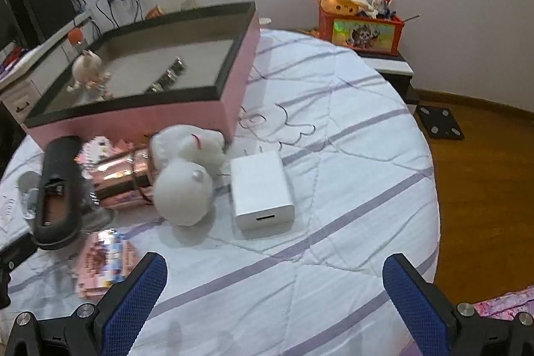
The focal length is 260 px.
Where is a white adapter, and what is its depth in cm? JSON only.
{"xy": [260, 189], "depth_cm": 17.4}
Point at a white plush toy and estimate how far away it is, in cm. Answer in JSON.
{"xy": [185, 153], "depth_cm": 17.0}
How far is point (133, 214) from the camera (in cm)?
19.0
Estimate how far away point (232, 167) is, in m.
0.19
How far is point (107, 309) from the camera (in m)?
0.06
